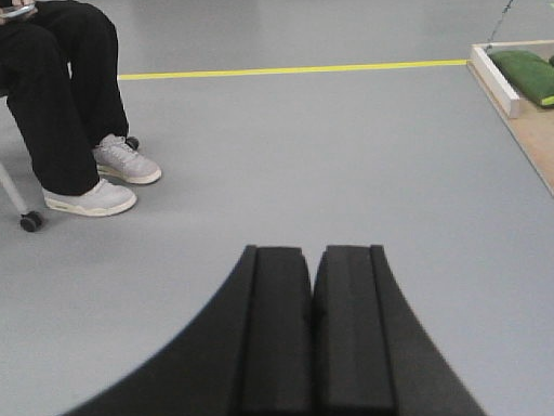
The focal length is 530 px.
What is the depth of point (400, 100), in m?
2.13
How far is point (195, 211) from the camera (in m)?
1.59
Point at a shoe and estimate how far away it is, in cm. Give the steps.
Position in the image: (118, 159)
Edge pixels: (99, 144), (145, 183)
Size in pixels = sqrt((145 - 99)^2 + (183 - 144)^2) = 60 px
Physical size ≈ 19.2 cm
Distance from the camera = focal length * physical size / size in pixels = 530 * 19.2 / 60 = 169.6 cm
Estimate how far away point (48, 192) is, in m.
1.57
